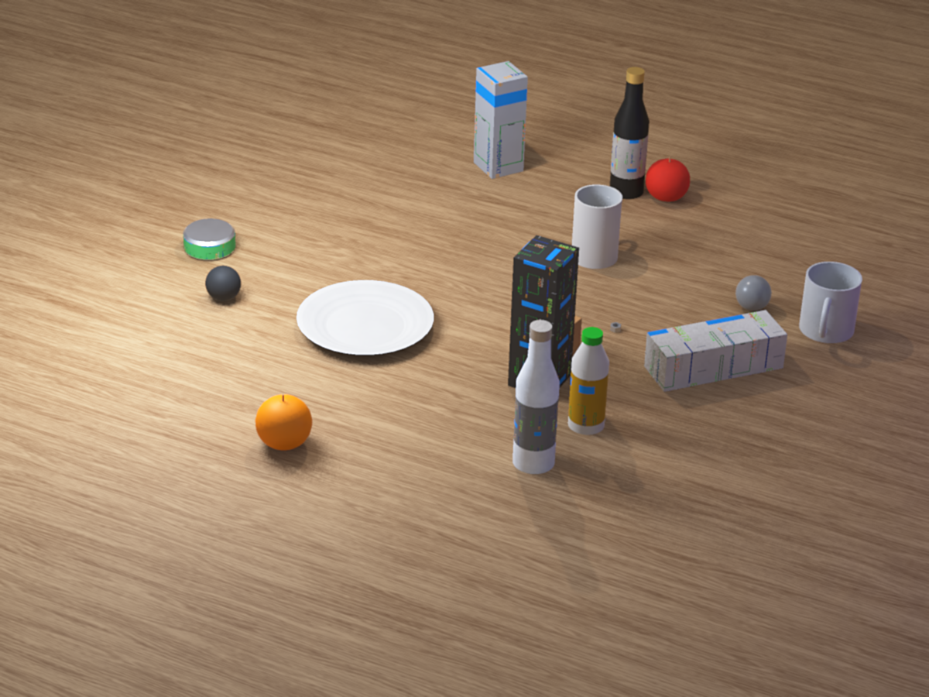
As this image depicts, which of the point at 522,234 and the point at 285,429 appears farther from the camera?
the point at 522,234

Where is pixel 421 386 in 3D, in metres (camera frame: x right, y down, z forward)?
(-0.064, 0.057, 3.152)

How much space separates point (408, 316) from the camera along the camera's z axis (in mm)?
3299

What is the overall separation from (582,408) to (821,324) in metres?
0.437

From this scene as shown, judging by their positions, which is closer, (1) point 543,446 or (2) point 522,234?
(1) point 543,446

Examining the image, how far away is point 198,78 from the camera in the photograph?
3.984 m

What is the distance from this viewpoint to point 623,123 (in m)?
3.567

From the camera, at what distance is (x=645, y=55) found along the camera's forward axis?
4117mm

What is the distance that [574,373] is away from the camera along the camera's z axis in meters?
3.017

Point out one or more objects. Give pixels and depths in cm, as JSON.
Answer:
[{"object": "plate", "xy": [365, 317], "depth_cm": 330.1}, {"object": "box", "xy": [545, 300], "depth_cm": 304.5}]

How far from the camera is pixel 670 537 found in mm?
2869

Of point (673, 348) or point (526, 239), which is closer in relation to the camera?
point (673, 348)

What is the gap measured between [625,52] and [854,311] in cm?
104.8

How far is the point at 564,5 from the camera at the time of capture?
14.107 feet

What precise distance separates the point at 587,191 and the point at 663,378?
0.435 meters

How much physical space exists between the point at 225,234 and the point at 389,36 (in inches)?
34.39

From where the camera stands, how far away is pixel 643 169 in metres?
3.623

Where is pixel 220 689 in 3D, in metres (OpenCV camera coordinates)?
(-0.302, 0.421, 2.597)
